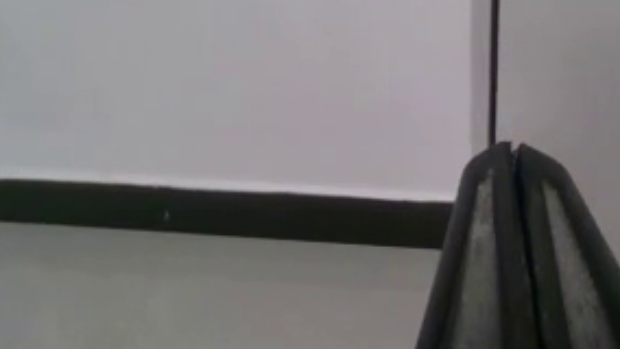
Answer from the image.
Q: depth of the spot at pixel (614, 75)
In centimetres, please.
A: 30.8 cm
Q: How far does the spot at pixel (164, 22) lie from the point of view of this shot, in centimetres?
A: 68.2 cm
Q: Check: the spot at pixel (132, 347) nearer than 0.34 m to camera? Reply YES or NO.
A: NO
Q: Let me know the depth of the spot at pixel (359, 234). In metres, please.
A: 0.787 m
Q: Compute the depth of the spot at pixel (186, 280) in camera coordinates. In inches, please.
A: 31.9 in
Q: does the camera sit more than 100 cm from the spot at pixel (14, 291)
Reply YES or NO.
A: NO
